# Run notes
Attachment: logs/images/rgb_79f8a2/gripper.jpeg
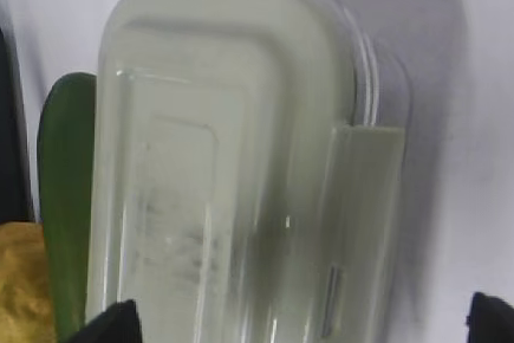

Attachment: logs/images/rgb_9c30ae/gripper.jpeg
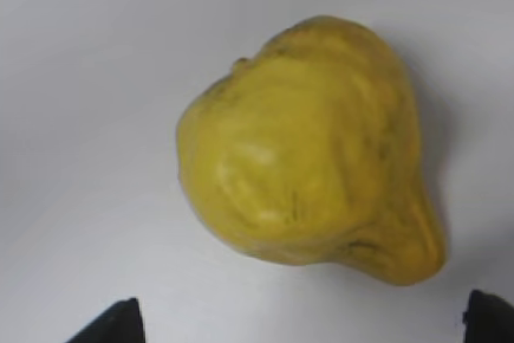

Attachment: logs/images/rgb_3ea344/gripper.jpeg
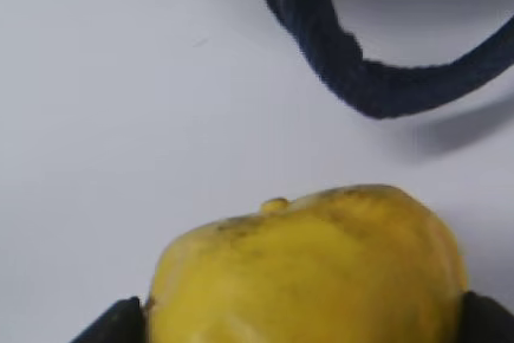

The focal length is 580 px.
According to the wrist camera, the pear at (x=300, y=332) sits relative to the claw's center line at 18 mm up.
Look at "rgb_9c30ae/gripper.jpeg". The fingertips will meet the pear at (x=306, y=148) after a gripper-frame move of 1 mm to the right, 33 mm up and 26 mm forward.
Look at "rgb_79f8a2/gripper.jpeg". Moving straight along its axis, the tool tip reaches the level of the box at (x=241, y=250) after 26 mm.
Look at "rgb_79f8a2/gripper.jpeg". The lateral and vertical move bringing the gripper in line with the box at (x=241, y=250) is 14 mm to the left and 7 mm up.
